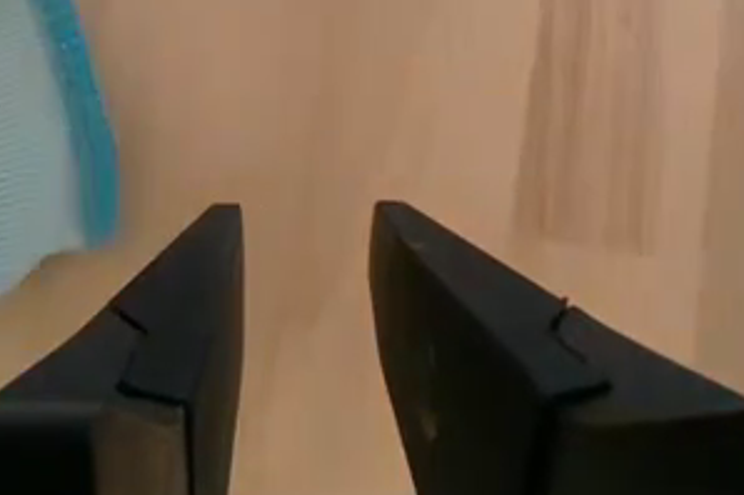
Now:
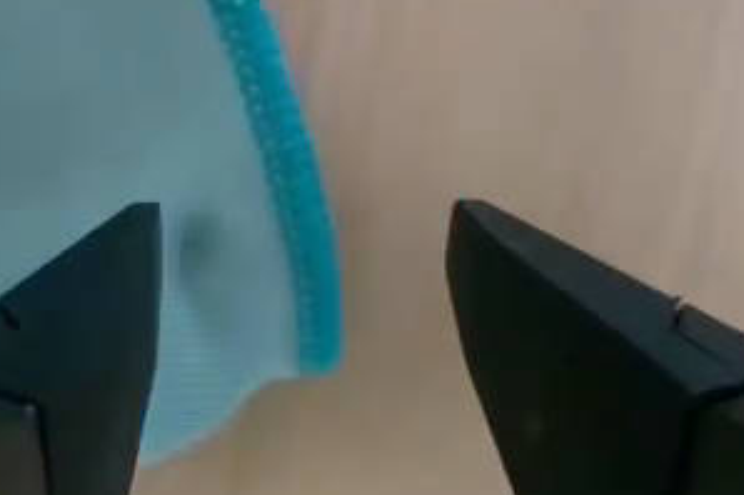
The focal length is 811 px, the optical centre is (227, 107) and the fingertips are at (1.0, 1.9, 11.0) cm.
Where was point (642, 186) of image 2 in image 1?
[370, 119]
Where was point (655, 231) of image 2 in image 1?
[379, 154]
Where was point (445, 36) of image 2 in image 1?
out of view
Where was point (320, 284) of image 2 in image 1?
[106, 184]
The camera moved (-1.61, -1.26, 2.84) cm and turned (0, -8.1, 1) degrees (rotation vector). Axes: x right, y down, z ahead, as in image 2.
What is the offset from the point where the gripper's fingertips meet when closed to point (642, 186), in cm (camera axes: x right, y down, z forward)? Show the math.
Same point in image 1: (370, 119)
Lens distortion: small
Corrected for the turn = (370, 119) rotated by (0, 8.1, -1) degrees = (492, 116)
Parallax in x = 492 − 642 = -150 px
Pixels from centre = 492 − 227 = 265 px
Depth = (focal length × move right − pixels from centre × move ahead) ÷ parallax = (811 × (-1.61) − 265 × 2.84) ÷ (-150) = (-1305.71 − 752.6) ÷ (-150) = -2058.31 ÷ (-150) = 13.7 cm
Right of the camera = (x − centre x) × depth ÷ focal length = (642 − 227) × 13.7 ÷ 811 = 7.0 cm
Down from the camera = (y − centre y) × depth ÷ focal length = (186 − 107) × 13.7 ÷ 811 = 1.3 cm
Offset = (right, down, depth) − fingertips = (7.0, 1.3, 13.7) − (1.0, 1.9, 11.0) = (6.0, -0.6, 2.7) cm
If I closed now, would that point be between the fingertips? no
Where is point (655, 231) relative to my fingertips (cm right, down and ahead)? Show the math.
Same point in image 1: (379, 154)
Lens distortion: small
Corrected for the turn = (379, 154) rotated by (0, 8.1, -1) degrees = (503, 152)
Parallax in x = 503 − 655 = -152 px
Pixels from centre = 503 − 227 = 276 px
Depth = (focal length × move right − pixels from centre × move ahead) ÷ parallax = (811 × (-1.61) − 276 × 2.84) ÷ (-152) = (-1305.71 − 783.84) ÷ (-152) = -2089.55 ÷ (-152) = 13.7 cm
Right of the camera = (x − centre x) × depth ÷ focal length = (655 − 227) × 13.7 ÷ 811 = 7.2 cm
Down from the camera = (y − centre y) × depth ÷ focal length = (231 − 107) × 13.7 ÷ 811 = 2.1 cm
Offset = (right, down, depth) − fingertips = (7.2, 2.1, 13.7) − (1.0, 1.9, 11.0) = (6.2, 0.2, 2.7) cm
If I closed now, would that point be between the fingertips? no
